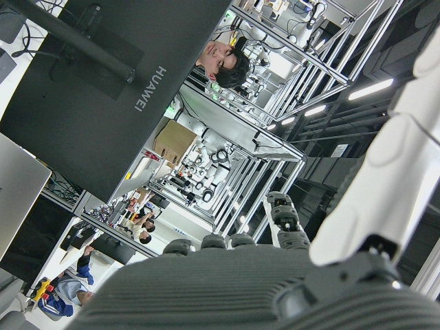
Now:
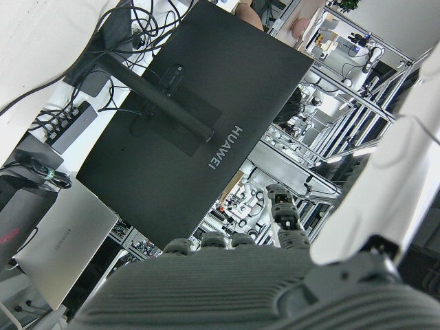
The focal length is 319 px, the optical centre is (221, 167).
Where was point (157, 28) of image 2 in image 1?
out of view
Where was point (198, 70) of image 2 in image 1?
[117, 9]
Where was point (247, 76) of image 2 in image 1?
[168, 15]
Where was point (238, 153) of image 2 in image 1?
[163, 94]
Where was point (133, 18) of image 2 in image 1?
out of view
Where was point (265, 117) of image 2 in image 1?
[188, 57]
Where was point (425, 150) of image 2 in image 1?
moved
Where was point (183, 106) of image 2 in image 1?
[103, 47]
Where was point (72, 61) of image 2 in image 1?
out of view
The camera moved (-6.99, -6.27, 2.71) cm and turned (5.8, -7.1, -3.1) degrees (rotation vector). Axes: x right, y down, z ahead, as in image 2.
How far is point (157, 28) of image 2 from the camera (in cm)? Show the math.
Match in image 1: out of view, so can't triangulate
Depth ≈ 75.2 cm
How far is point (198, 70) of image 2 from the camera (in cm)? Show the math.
Match in image 1: (117, 9)
Lens distortion: small
With the camera's turn undone = (117, 9) rotated by (-5.8, 7.1, 3.1) degrees = (170, 47)
Disparity in x = 170 - 198 = -28 px
Pixels from centre = 170 - 221 = -51 px
Depth = (focal length × move right - pixels from centre × move ahead) / disparity = (319 × (-6.99) - (-51) × 2.71) / (-28) = (-2229.81 - (-138.21)) / (-28) = -2091.6 / (-28) = 74.7 cm
